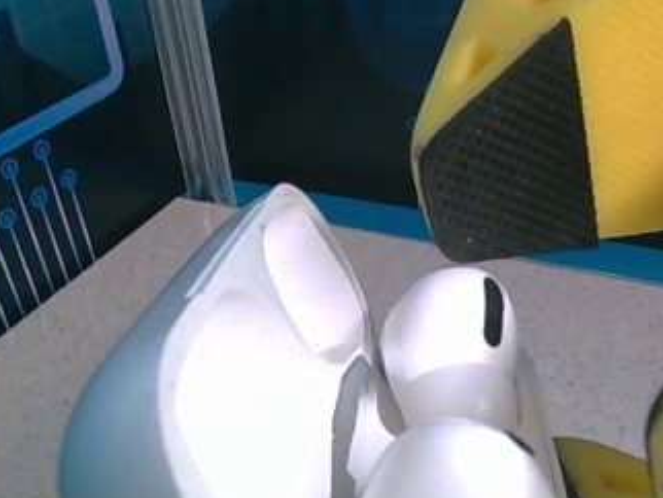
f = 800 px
the white charging case located at (217, 461) range from camera - 5cm
distance from camera to the surface at (122, 19) - 79cm
the surface at (256, 346) observed depth - 6cm
Euclidean the white charging case located at (217, 461)–the surface at (122, 19) - 80cm
front-most of the surface at (126, 307), the surface at (532, 68) - The surface at (532, 68)
lens-to-surface at (532, 268) distance - 72cm
the surface at (33, 455) distance to camera - 61cm
